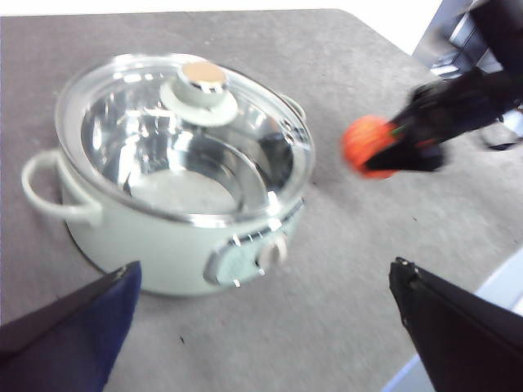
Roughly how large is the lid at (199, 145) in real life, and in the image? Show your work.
Actual size ≈ 23.8 cm
Opposite edges: (64, 91), (303, 187)
Size in the image = √((303 − 64)² + (187 − 91)²) = 258 px
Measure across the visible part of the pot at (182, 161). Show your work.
Actual size ≈ 23.4 cm
Opposite edges: (55, 118), (295, 228)
Size in the image = √((295 − 55)² + (228 − 118)²) = 264 px
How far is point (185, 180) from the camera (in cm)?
48.3
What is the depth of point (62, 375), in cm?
8.8
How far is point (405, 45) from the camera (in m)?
1.48
